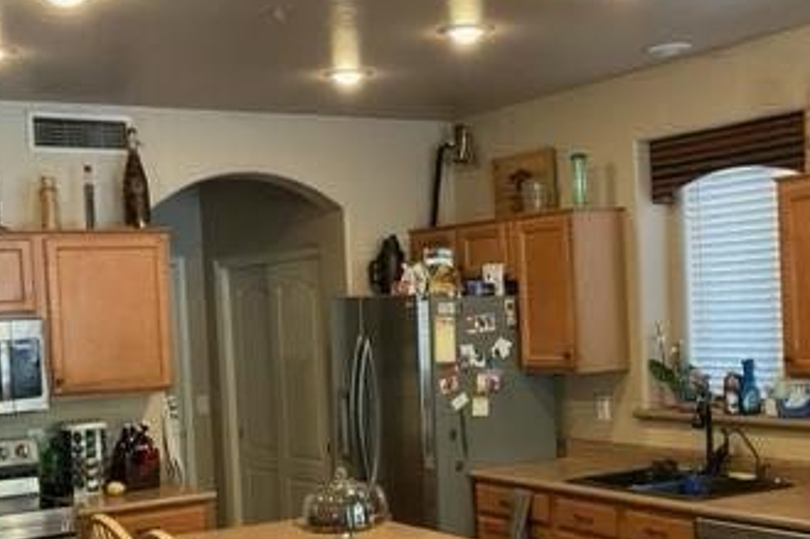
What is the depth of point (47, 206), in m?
5.629
